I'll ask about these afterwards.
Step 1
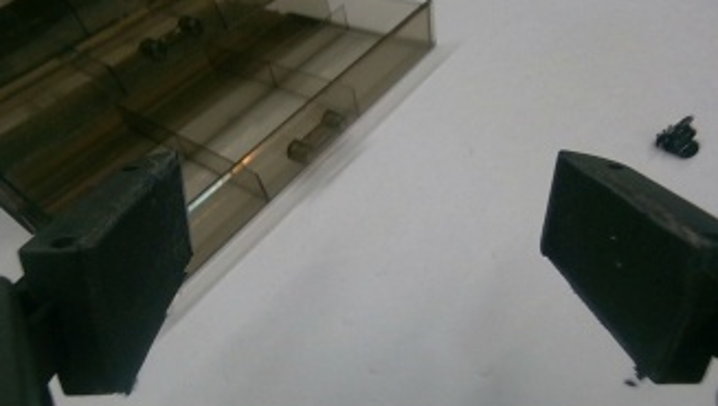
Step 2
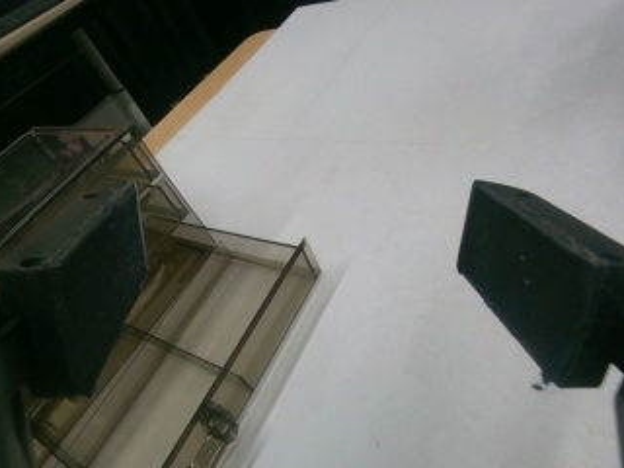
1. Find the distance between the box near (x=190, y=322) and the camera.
about 0.321 m
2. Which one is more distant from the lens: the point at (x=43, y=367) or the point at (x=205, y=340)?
the point at (x=205, y=340)
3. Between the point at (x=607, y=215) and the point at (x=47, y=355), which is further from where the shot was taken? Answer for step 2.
the point at (x=607, y=215)
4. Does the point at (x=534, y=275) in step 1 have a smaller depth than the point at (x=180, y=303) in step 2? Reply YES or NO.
YES
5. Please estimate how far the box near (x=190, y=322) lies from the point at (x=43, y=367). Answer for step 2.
about 0.262 m
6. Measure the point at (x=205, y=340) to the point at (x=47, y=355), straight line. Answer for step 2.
about 0.246 m
